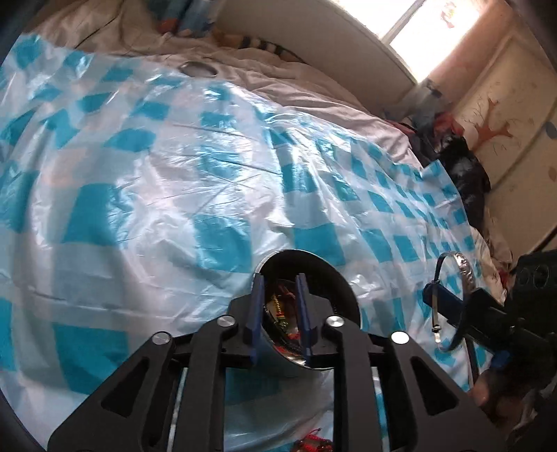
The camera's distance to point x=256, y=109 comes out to 41.3 cm.
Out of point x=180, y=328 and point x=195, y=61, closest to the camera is point x=180, y=328.
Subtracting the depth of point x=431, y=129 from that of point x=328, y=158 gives -56.0 cm.
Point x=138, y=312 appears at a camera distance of 10.8 cm.
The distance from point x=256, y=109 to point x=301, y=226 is 30.6 cm.
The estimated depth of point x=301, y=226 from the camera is 25.5 cm.
